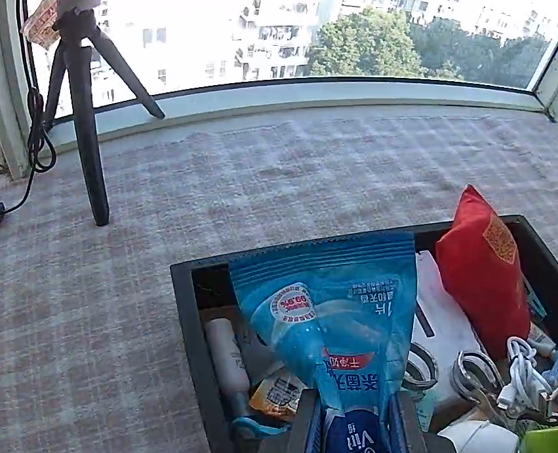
**What's the range from the camera to pixel 296,172? Roughly is fine. Tell me briefly.**
Close to 17 inches.

**In three-dimensional space, how far apart are pixel 434,201 and pixel 206,54? Roughly is fine. Tell me briefly.**
Estimated: 13 inches.

**Give me the direct distance from pixel 193,438 to pixel 297,439. Roughly is fine. Tell me briefly.**
Estimated: 7 inches.

**how much further back is pixel 358,169 compared to pixel 297,439
Roughly is fine. Tell me briefly.**
14 inches farther.

**Distance from pixel 456,129 to pixel 296,172? Roughly is fine. Answer in a sentence.**
They're about 11 inches apart.

**Please tell me whether pixel 456,129 or pixel 206,54 is farther from the camera. Answer in a sentence.**
I'd go with pixel 456,129.

